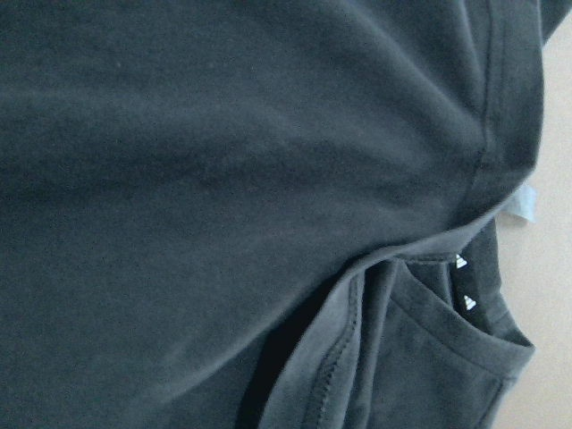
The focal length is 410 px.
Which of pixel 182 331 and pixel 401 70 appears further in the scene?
pixel 401 70

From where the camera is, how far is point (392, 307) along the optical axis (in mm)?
167

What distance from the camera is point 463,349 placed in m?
0.177

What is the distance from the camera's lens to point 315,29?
0.152m

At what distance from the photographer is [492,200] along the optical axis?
0.170 meters

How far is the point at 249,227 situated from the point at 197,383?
5.7cm

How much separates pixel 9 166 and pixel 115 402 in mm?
78

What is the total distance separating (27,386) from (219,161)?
90mm

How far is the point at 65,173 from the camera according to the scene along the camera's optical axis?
129 mm

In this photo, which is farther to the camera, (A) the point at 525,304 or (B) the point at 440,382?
(A) the point at 525,304

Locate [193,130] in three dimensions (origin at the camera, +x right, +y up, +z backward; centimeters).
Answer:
(-3.2, 2.8, -14.1)

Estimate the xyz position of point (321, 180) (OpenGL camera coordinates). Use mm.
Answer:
(13, 12, -154)

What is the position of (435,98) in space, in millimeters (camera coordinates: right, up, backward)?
(60, 46, -167)

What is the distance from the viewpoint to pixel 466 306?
18.0 cm

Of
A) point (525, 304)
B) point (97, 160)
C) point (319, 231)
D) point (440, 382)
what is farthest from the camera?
point (525, 304)

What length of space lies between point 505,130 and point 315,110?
0.083 meters

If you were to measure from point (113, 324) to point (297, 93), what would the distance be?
0.100m

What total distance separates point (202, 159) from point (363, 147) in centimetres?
6.1

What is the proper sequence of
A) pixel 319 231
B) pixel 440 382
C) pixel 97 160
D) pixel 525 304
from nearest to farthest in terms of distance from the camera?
pixel 97 160
pixel 319 231
pixel 440 382
pixel 525 304

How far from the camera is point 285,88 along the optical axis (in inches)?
5.87

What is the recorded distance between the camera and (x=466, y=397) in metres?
0.178

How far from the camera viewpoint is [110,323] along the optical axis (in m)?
0.130

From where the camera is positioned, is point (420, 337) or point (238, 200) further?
point (420, 337)
